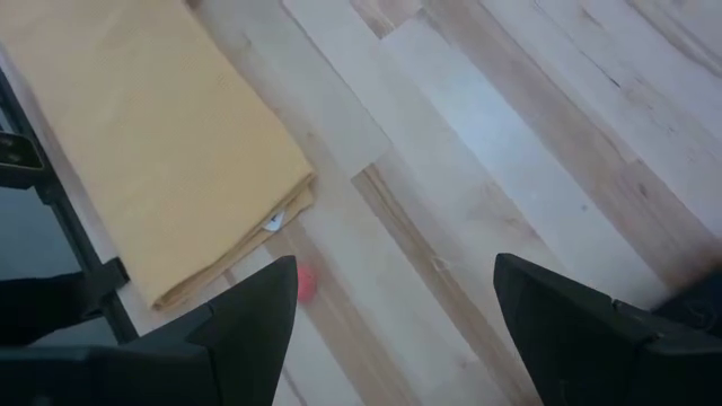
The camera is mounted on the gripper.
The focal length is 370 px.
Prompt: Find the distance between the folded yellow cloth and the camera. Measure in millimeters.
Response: 312 millimeters

